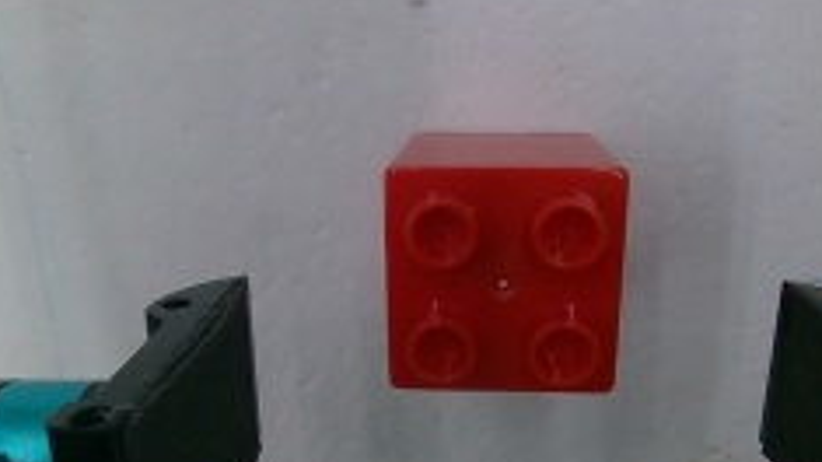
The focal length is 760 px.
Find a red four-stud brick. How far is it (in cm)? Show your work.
Pixel: (501, 260)
Opposite edges: (386, 262), (624, 262)
Size in pixels = 624 - 386 = 238 px
True size ~ 3.1 cm
Depth = focal length * true size / size in pixels = 760 * 3.1 / 238 = 9.9 cm
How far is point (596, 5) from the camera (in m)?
0.13
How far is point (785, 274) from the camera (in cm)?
13.8
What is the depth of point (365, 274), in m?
0.14
